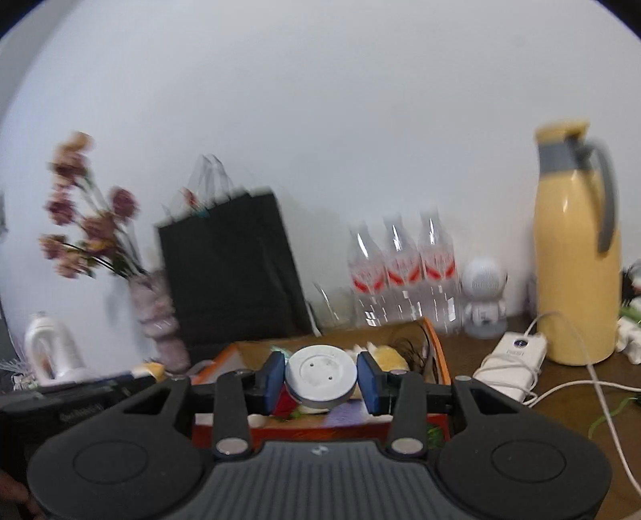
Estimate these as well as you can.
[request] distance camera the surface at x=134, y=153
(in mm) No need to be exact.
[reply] 626
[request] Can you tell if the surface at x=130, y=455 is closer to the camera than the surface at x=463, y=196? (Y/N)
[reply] Y
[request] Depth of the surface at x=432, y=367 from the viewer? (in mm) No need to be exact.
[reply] 359
